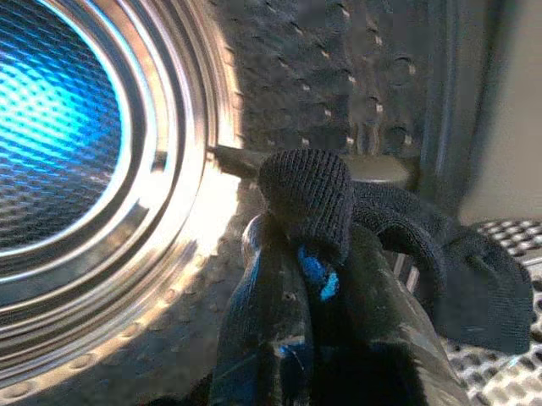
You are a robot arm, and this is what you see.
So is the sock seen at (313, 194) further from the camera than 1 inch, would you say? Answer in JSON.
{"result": true}
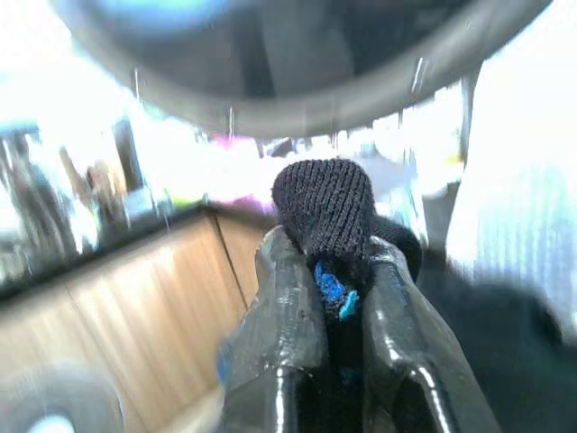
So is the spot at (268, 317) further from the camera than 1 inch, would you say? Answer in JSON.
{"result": true}
